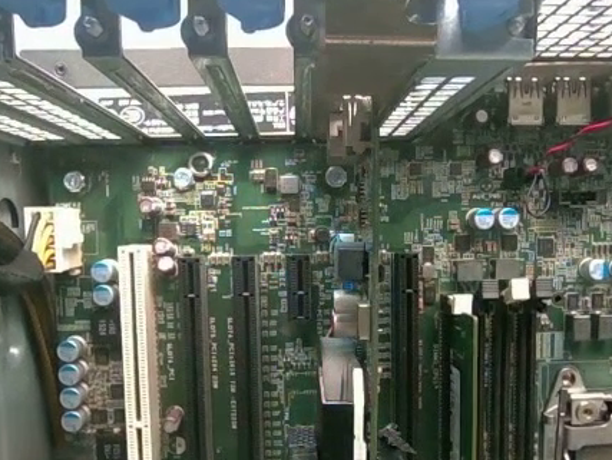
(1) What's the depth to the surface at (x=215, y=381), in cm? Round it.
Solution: 22 cm from the camera.
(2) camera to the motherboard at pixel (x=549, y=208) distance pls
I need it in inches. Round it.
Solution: 9 in or so.
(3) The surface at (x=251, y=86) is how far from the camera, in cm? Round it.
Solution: It's 14 cm away.
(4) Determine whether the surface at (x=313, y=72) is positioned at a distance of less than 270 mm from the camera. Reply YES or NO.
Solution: YES
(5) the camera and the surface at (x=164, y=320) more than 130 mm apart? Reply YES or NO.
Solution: YES
